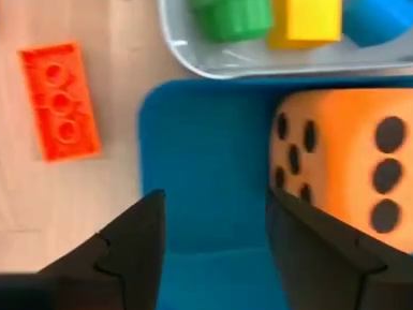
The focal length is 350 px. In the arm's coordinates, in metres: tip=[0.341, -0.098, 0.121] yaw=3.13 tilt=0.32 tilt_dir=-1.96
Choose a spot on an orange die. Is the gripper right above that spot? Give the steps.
Orange die: at (377, 166)
Spot straight below the gripper: (175, 160)
Offset right in the picture ≈ 0.085 m
Offset up in the picture ≈ 0.004 m
Picture right, in the arm's axes = (cos(yaw), sin(yaw)) = (cos(3.13), sin(3.13)) = (-1.000, 0.012)
Picture up, in the arm's axes = (-sin(yaw), cos(yaw)) = (-0.012, -1.000)
Move = offset right * picture right + offset up * picture up = 0.085 * (-1.000, 0.012) + 0.004 * (-0.012, -1.000) = (-0.085, -0.003) m
Goal = tip + move = (0.341, -0.098) + (-0.085, -0.003) = (0.256, -0.101) m
Length of the move = sqrt((-0.085)^2 + (-0.003)^2) = 0.085 m
Lined up (within 0.02 m)? 0.085 >= 0.02, so no
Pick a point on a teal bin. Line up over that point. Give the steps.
Teal bin: at (201, 151)
Spot straight below the gripper: (175, 160)
Offset right in the picture ≈ 0.017 m
Offset up in the picture ≈ 0.005 m
Picture right, in the arm's axes = (cos(yaw), sin(yaw)) = (cos(3.13), sin(3.13)) = (-1.000, 0.012)
Picture up, in the arm's axes = (-sin(yaw), cos(yaw)) = (-0.012, -1.000)
Move = offset right * picture right + offset up * picture up = 0.017 * (-1.000, 0.012) + 0.005 * (-0.012, -1.000) = (-0.017, -0.005) m
Goal = tip + move = (0.341, -0.098) + (-0.017, -0.005) = (0.324, -0.103) m
Length of the move = sqrt((-0.017)^2 + (-0.005)^2) = 0.018 m
Lined up to begin with (within 0.02 m)? 0.018 < 0.02, so yes
